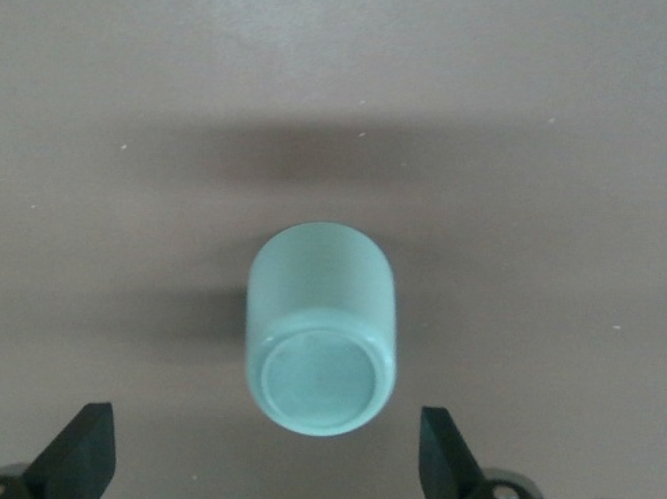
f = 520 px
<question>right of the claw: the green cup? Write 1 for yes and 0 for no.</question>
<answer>1</answer>
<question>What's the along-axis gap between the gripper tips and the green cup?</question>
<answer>2.6cm.</answer>
